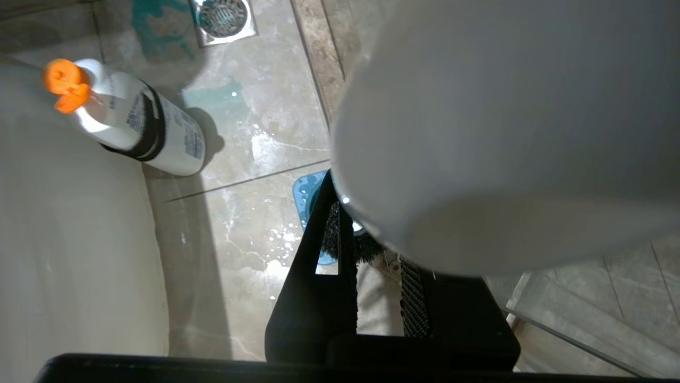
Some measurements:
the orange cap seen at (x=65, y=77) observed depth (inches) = 11
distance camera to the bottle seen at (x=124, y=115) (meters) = 0.34
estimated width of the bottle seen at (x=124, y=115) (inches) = 3
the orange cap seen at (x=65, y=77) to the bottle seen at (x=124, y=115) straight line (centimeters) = 6
